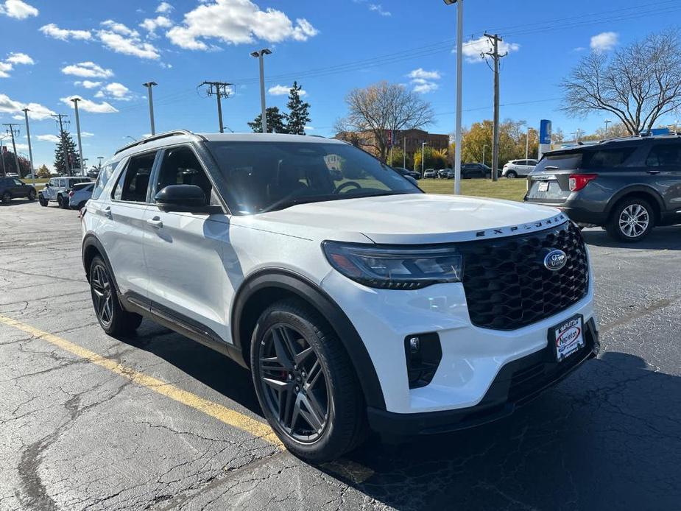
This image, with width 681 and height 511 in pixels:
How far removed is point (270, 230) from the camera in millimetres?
2703

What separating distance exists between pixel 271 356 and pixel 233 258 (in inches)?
24.0

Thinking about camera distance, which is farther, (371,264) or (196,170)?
(196,170)

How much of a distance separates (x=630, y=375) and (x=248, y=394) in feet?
9.19

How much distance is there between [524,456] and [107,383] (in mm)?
3024

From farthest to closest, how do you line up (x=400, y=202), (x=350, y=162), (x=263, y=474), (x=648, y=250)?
1. (x=648, y=250)
2. (x=350, y=162)
3. (x=400, y=202)
4. (x=263, y=474)

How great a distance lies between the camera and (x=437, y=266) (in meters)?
2.21

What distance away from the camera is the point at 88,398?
3.58 meters

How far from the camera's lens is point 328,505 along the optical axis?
7.74 feet

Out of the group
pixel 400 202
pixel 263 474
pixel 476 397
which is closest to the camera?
pixel 476 397

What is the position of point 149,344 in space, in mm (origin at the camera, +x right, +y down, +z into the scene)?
(-1823, 848, 4750)

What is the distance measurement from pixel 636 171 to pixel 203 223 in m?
8.47

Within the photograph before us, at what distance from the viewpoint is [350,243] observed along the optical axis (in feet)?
7.54

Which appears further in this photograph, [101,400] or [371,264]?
[101,400]

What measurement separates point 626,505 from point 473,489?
676 millimetres

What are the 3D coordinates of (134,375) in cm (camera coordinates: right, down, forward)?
(-166, 96, 400)

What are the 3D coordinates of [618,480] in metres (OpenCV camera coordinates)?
(1.37, 1.11, 2.45)

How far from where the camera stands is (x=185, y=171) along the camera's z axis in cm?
367

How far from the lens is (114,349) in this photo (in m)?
4.61

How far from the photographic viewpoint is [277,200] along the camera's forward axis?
3.19 m

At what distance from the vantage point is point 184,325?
3.49m

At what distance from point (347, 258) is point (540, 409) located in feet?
6.00
